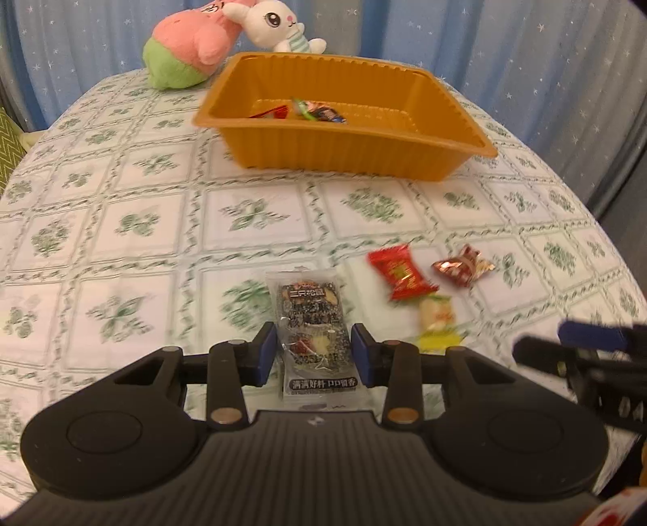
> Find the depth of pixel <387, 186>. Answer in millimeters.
274 millimeters
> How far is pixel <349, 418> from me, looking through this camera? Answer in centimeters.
6.0 centimeters
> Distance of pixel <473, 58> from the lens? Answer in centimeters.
63.6 centimeters
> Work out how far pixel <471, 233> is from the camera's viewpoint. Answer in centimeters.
24.6 centimeters
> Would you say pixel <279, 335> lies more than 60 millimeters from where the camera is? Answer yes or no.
Yes
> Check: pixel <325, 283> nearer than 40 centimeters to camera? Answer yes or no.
Yes
